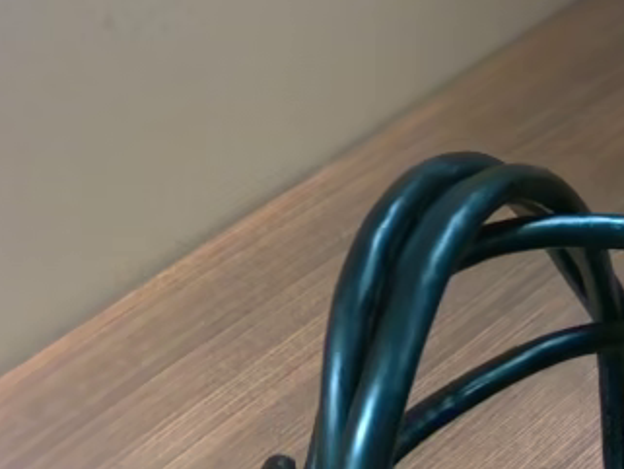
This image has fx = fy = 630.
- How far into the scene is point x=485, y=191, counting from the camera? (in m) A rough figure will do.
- 0.09 m
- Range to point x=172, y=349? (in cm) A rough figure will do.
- 48 cm
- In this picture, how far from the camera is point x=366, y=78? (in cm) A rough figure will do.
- 58 cm
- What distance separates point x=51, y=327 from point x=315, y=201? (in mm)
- 242 mm
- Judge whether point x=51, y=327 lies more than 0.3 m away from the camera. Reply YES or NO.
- YES
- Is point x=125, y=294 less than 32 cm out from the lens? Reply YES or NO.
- NO
